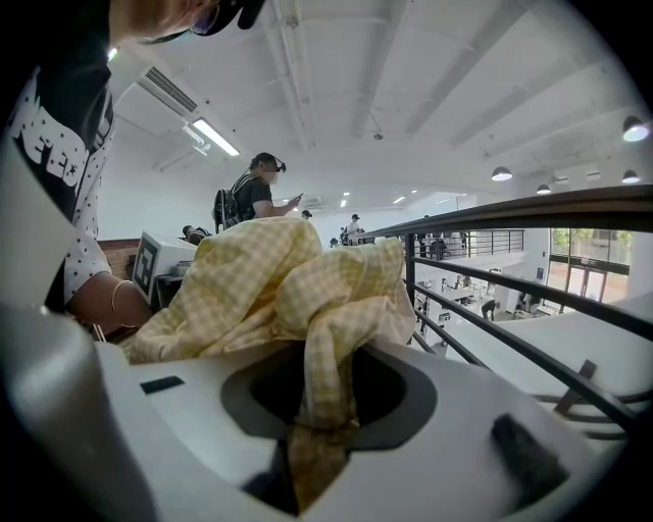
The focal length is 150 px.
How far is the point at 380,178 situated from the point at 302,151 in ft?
7.535

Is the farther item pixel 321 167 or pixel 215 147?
pixel 321 167

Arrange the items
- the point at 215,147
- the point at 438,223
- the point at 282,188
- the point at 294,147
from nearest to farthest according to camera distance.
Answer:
the point at 438,223 → the point at 215,147 → the point at 294,147 → the point at 282,188

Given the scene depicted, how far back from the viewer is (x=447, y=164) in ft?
11.844

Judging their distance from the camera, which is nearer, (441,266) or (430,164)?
(441,266)

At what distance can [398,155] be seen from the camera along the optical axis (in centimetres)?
366.3

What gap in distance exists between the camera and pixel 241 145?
2.849 meters

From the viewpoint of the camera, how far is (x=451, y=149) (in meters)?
3.394

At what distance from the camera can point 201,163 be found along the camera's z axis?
2846mm

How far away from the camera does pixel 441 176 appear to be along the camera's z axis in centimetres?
378.7

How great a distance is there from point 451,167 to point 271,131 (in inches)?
205.04

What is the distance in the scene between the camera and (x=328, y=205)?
5.552 m

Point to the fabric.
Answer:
[266, 285]

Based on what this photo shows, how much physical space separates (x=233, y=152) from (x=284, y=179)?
1719 mm

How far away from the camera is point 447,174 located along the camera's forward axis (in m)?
3.738

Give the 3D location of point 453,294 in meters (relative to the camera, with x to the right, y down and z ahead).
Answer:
(4.481, 1.111, 4.662)

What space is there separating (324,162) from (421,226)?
13.299ft

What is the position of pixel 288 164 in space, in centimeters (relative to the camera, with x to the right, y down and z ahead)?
(-115.8, -275.5, 378.0)
